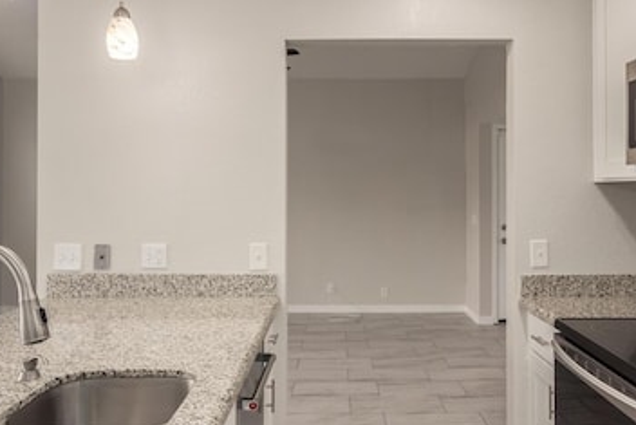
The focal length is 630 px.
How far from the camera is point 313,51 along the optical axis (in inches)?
245

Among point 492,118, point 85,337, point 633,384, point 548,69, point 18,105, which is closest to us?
point 633,384

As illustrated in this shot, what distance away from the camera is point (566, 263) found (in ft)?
9.21

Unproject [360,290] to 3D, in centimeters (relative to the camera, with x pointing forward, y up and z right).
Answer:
(686, -84, 47)

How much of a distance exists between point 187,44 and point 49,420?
1735 millimetres

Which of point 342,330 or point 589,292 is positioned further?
point 342,330

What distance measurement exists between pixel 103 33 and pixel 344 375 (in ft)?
9.69

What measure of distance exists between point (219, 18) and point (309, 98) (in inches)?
159

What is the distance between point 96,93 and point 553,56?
2.07m

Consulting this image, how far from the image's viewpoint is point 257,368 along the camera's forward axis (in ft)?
6.85

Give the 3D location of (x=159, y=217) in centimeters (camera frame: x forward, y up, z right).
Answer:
(286, -2, -70)

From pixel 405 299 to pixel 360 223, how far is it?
957 millimetres

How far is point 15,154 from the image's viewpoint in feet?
23.2

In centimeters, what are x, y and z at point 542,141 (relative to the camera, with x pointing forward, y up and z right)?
(279, 32, 102)

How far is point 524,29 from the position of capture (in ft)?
9.09

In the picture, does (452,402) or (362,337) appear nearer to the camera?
(452,402)

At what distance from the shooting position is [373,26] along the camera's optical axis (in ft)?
9.20

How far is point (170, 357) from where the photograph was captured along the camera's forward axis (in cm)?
185

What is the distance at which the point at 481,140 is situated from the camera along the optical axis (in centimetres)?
621

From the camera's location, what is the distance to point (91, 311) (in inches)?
102

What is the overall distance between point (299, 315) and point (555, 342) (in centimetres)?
461

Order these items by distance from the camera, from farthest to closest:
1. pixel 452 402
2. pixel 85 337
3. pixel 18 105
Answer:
pixel 18 105, pixel 452 402, pixel 85 337
